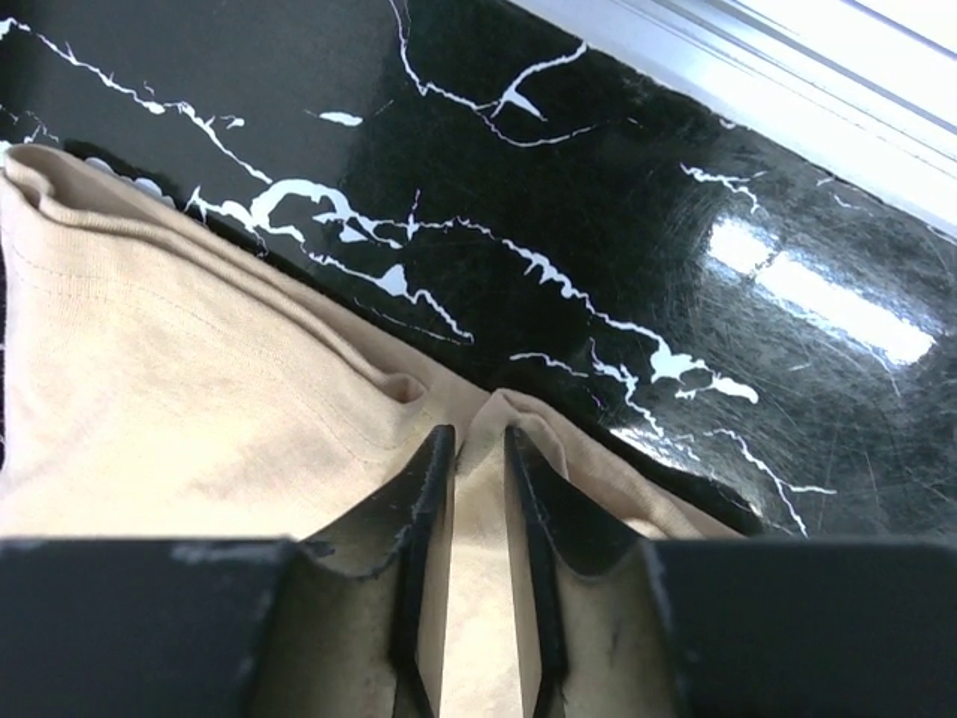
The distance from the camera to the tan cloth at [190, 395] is 17.2 cm.
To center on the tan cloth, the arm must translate left.
